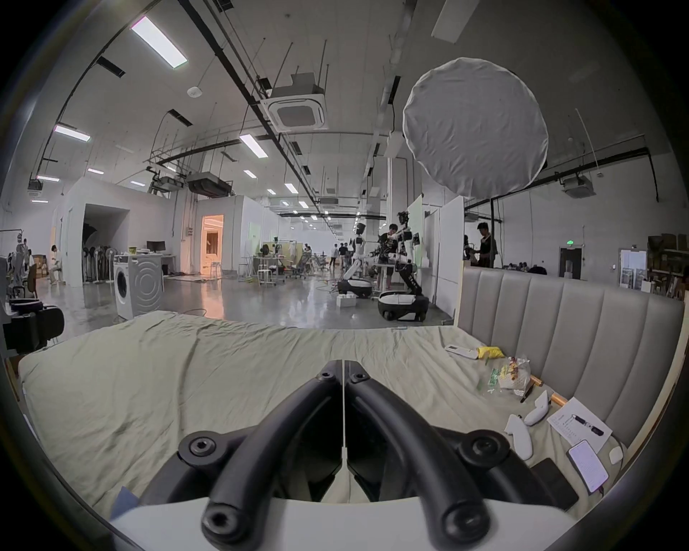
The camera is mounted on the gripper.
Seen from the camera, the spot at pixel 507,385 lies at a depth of 17.0 in.
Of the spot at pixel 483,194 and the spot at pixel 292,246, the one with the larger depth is the spot at pixel 292,246.
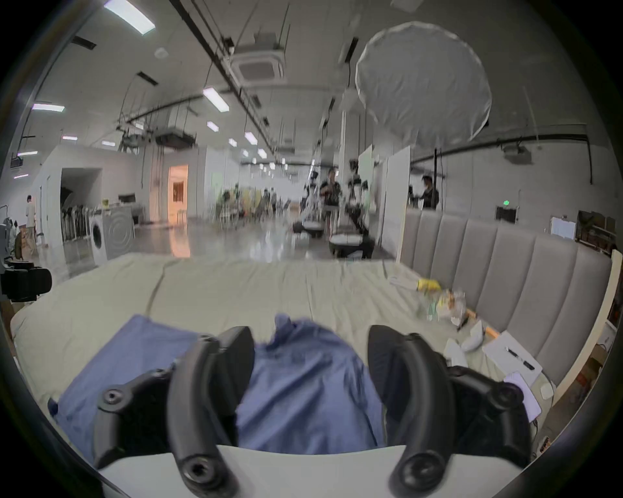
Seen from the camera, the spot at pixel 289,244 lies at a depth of 147.2 in.
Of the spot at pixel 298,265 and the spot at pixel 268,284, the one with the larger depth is the spot at pixel 298,265.
